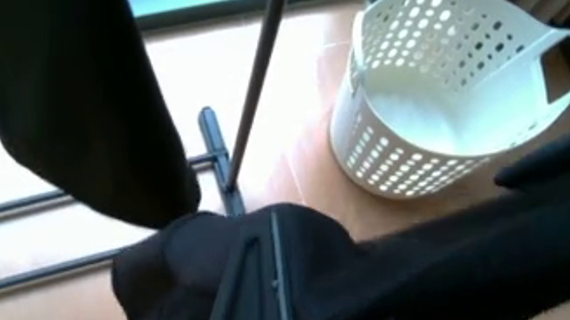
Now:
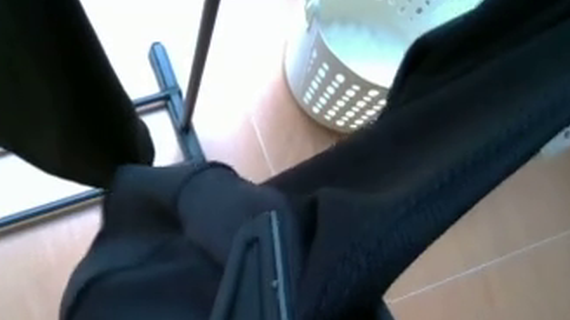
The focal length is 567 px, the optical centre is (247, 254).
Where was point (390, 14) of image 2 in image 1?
[434, 86]
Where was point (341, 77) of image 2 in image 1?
[385, 140]
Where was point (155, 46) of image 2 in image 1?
[205, 110]
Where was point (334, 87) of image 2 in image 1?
[378, 151]
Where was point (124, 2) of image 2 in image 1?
[181, 69]
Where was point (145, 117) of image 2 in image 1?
[192, 176]
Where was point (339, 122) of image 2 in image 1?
[383, 187]
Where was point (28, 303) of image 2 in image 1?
out of view
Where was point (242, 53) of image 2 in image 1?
[288, 119]
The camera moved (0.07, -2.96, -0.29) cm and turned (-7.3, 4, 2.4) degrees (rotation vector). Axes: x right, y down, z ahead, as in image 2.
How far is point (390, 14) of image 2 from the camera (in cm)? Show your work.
In image 1: (434, 86)
Lens distortion: small
With the camera's turn undone = (434, 86) rotated by (7.3, -4, -2.4) degrees = (390, 1)
Parallax in y = 1 - 14 = -13 px
Pixels from centre = 1 - 254 = -253 px
Depth = (focal length * move down - pixels from centre * move ahead) / parallax = (567 * (-2.96) - (-253) * (-0.29)) / (-13) = (-1678.32 - 73.37) / (-13) = -1751.69 / (-13) = 134.7 cm
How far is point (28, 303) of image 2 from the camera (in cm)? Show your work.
In image 1: out of view, so can't triangulate
Estimated depth ≈ 117.9 cm
